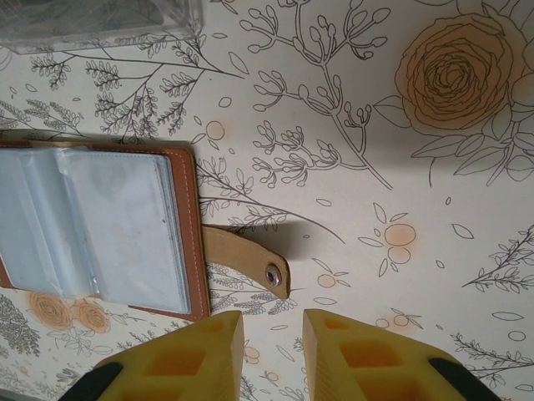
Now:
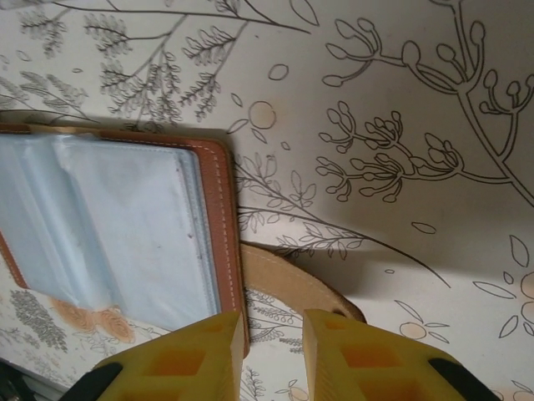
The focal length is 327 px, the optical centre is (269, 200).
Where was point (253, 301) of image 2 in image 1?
[212, 273]
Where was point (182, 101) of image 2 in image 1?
[158, 121]
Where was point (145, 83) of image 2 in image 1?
[131, 108]
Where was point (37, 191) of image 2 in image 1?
[34, 193]
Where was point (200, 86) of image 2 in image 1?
[172, 111]
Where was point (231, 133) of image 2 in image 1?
[194, 143]
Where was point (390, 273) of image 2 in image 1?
[307, 238]
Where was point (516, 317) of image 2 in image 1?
[385, 259]
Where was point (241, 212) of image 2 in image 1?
[202, 201]
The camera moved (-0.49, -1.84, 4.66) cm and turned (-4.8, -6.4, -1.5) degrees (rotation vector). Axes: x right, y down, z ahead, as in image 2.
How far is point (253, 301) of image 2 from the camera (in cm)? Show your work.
In image 1: (212, 273)
Lens distortion: small
Corrected for the turn = (212, 273) rotated by (4.8, 6.4, 1.5) degrees = (248, 243)
Parallax in y = 243 - 301 = -58 px
Pixels from centre = 243 - 200 = 43 px
Depth = (focal length * move down - pixels from centre * move ahead) / parallax = (327 * (-1.84) - 43 * 4.66) / (-58) = (-601.68 - 200.38) / (-58) = -802.06 / (-58) = 13.8 cm
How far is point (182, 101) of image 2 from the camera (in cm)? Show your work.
In image 1: (158, 121)
Lens distortion: small
Corrected for the turn = (158, 121) rotated by (4.8, 6.4, 1.5) degrees = (198, 92)
Parallax in x = 198 - 182 = 16 px
Pixels from centre = 198 - 269 = -71 px
Depth = (focal length * move right - pixels from centre * move ahead) / parallax = (327 * (-0.49) - (-71) * 4.66) / 16 = (-160.23 - (-330.86)) / 16 = 170.63 / 16 = 10.7 cm
